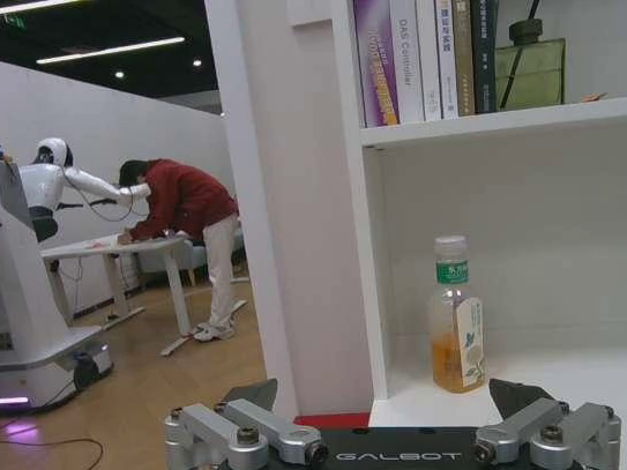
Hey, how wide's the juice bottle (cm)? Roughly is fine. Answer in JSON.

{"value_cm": 7}

